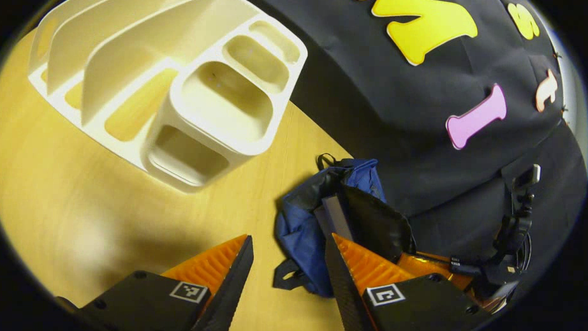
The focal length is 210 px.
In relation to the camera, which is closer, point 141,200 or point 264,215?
point 141,200

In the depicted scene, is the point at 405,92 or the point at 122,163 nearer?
the point at 122,163

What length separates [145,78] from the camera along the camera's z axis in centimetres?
23.0

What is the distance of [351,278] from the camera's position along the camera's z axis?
84 millimetres

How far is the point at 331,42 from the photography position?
1.251 ft

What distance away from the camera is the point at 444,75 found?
15.68 inches

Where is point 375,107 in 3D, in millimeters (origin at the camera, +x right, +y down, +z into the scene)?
(230, -183, 514)

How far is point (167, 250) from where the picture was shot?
0.180 m

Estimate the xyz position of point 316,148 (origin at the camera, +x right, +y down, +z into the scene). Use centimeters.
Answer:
(5.8, -4.9, 53.1)

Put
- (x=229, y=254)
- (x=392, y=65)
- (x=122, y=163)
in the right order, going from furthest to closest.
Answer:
1. (x=392, y=65)
2. (x=122, y=163)
3. (x=229, y=254)

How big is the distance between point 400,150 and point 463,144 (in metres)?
0.277

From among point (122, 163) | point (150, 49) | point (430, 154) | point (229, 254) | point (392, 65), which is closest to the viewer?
point (229, 254)

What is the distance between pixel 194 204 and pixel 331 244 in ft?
0.615

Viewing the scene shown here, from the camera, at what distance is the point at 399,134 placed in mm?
583

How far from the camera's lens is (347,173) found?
37.7cm

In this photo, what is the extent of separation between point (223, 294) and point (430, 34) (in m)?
0.630

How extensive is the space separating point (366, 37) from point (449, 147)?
53.0 cm

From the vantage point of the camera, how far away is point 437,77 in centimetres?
41.0

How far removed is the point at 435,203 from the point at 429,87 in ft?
1.830

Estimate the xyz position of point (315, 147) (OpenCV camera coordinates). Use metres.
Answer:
(0.057, -0.055, 0.533)

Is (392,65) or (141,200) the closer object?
(141,200)

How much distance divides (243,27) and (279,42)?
62mm

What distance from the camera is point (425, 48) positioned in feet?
1.158
